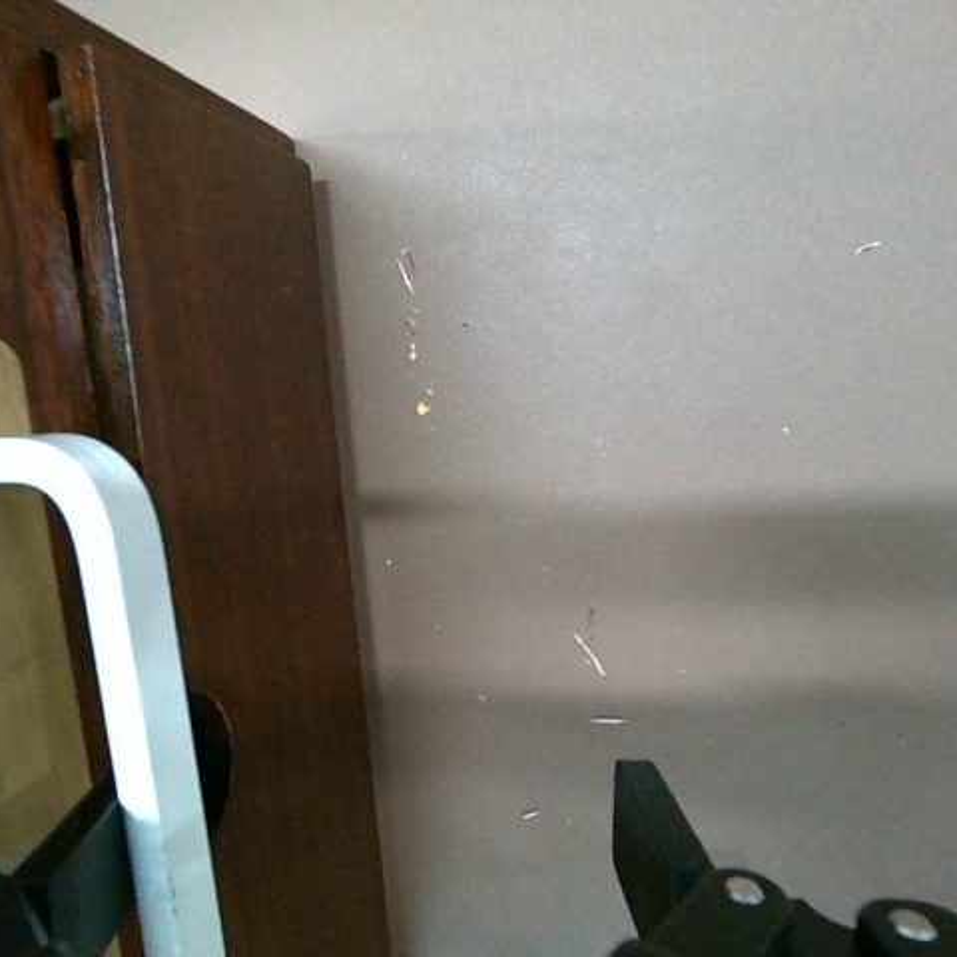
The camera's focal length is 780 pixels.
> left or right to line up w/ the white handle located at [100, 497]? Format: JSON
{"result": "left"}
